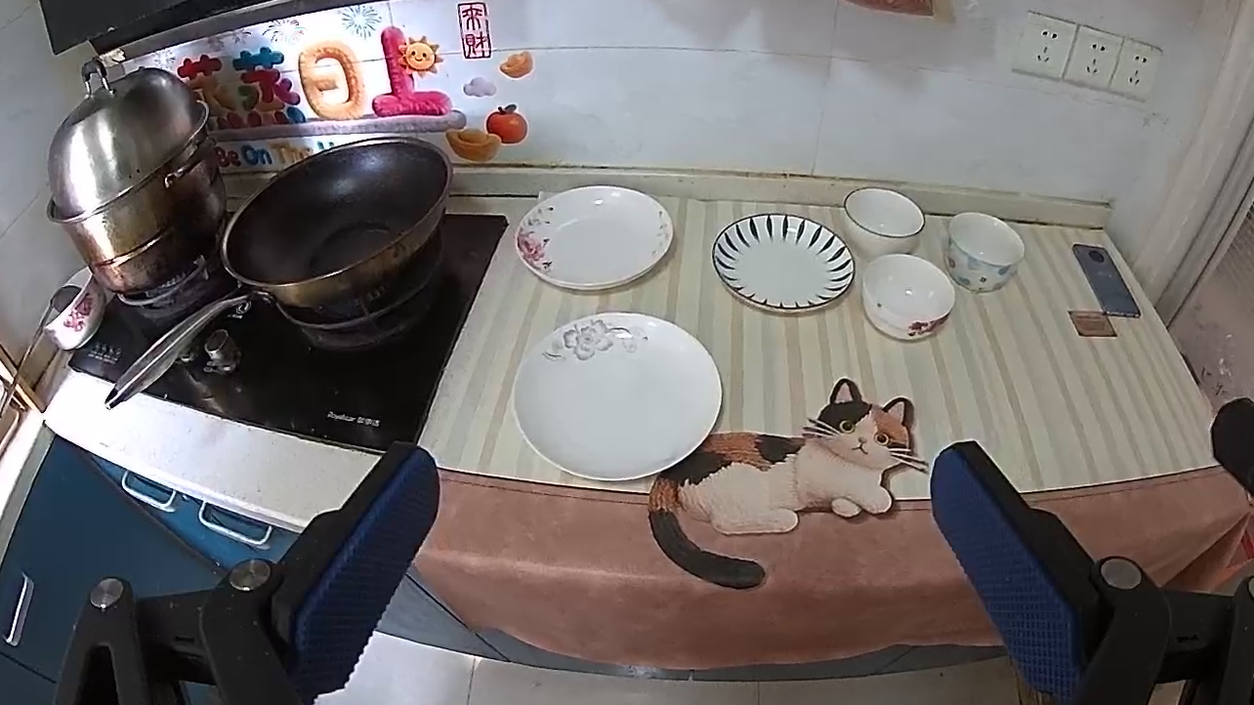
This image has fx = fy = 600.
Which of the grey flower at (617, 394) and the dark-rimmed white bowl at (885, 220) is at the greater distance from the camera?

dark-rimmed white bowl

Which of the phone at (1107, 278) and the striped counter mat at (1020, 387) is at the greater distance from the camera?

phone

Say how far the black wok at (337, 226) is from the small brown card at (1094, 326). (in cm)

107.1

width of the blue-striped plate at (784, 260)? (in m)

0.191

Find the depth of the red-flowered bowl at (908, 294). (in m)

0.708

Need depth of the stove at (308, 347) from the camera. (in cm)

65.4

